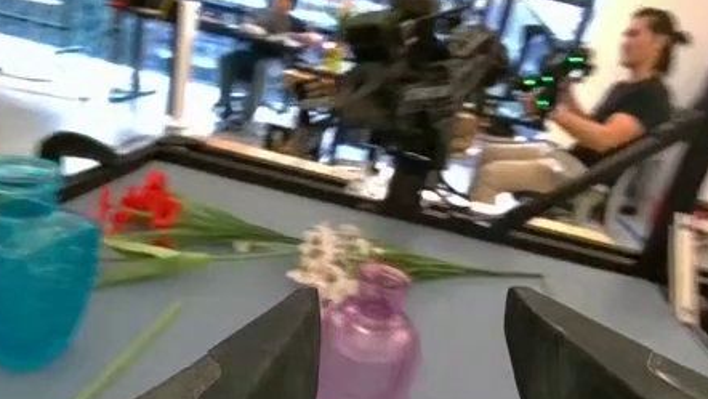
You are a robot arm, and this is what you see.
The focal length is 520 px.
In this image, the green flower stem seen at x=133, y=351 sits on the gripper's left.
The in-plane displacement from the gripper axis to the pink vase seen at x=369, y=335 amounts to 0.9 cm left and 9.6 cm down.
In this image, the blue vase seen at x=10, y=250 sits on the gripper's left.
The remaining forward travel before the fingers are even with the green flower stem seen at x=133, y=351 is 22.3 cm.
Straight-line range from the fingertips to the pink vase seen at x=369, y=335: 17.4 cm.
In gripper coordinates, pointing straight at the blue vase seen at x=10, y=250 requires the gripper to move down.
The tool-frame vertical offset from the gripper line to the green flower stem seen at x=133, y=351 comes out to 16.0 cm down.
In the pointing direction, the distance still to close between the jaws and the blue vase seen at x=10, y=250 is 17.1 cm.
